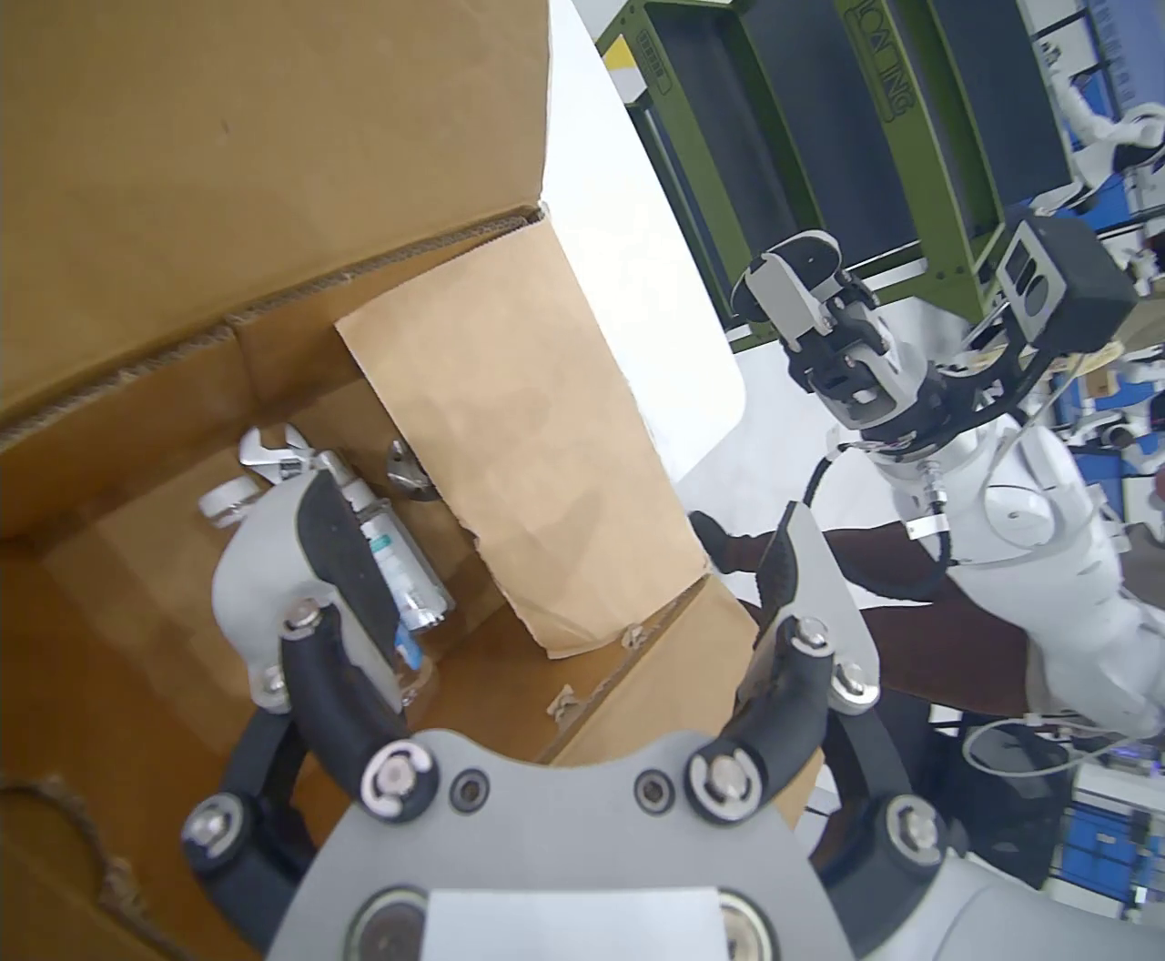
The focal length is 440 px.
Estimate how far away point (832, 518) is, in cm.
186.0
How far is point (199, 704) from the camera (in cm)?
24.8
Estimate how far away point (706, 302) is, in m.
0.498
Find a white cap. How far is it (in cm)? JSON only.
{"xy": [237, 491], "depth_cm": 25.4}
